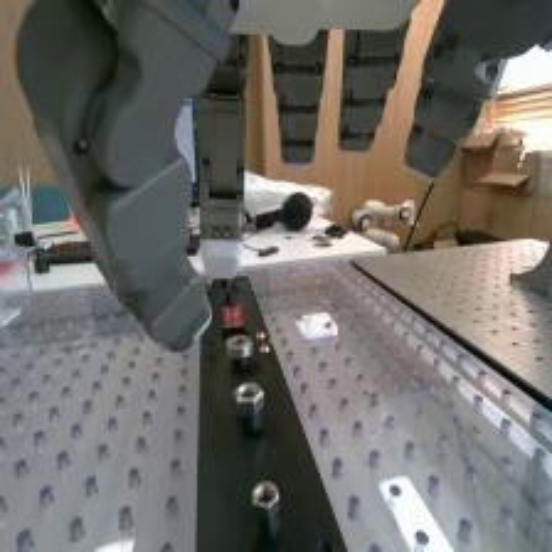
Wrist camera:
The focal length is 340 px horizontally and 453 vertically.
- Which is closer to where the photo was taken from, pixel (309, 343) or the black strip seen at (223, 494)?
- the black strip seen at (223, 494)
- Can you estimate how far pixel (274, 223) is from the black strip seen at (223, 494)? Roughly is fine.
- 1.09 m
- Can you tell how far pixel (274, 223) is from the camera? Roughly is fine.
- 1.25 m
